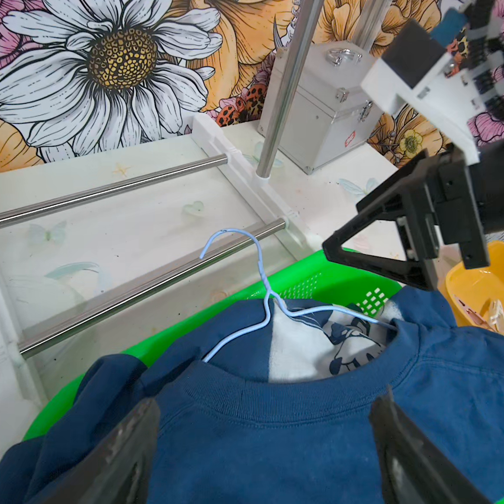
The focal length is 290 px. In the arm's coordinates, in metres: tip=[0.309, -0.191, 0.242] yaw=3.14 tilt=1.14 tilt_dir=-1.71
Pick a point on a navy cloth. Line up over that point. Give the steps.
Navy cloth: at (264, 449)
Spot straight below the gripper: (219, 452)
Error right in the picture ≈ 0.028 m
Error up in the picture ≈ 0.002 m
Picture right, in the arm's axes = (cos(yaw), sin(yaw)) = (cos(3.14), sin(3.14)) = (-1.000, 0.002)
Picture up, in the arm's axes = (-sin(yaw), cos(yaw)) = (-0.002, -1.000)
Move = error right × picture right + error up × picture up = 0.028 × (-1.000, 0.002) + 0.002 × (-0.002, -1.000) = (-0.028, -0.002) m
New position = tip + move = (0.309, -0.191) + (-0.028, -0.002) = (0.281, -0.193) m
Distance to move = √((-0.028)² + (-0.002)²) = 0.028 m
Lined up to begin with (within 0.02 m)? 0.028 ≥ 0.02, so no
